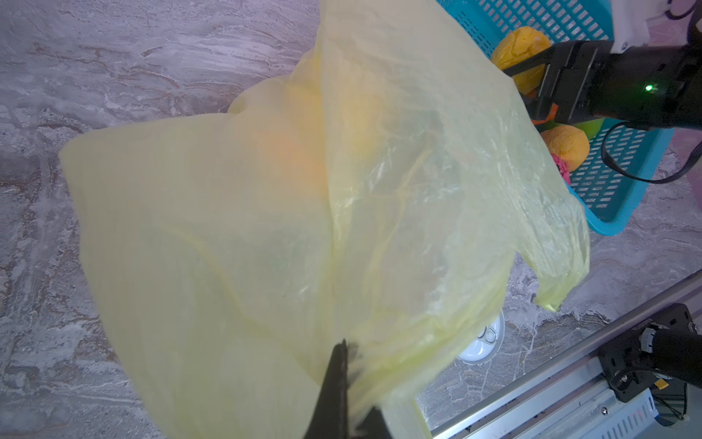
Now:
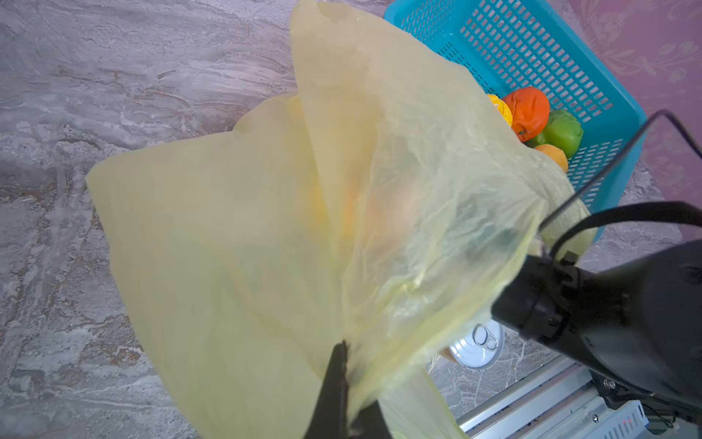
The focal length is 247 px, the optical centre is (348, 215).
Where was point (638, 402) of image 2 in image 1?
[650, 394]
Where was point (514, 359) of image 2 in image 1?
[523, 352]
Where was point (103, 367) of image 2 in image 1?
[99, 362]
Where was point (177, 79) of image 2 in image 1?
[165, 57]
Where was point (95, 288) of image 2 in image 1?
[86, 282]
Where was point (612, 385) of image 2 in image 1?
[623, 378]
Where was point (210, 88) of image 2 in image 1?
[201, 66]
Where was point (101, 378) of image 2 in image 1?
[97, 374]
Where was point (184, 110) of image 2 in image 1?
[173, 91]
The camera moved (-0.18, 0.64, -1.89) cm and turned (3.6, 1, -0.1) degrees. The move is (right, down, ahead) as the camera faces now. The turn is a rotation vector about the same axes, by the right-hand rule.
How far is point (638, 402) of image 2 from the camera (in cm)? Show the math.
In image 1: (650, 394)
Lens distortion: small, but non-square pixels can throw off triangulation
Depth ≈ 37.4 cm
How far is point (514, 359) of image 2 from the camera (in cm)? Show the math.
In image 1: (523, 352)
Lens distortion: small, but non-square pixels can throw off triangulation
Depth ≈ 34.5 cm
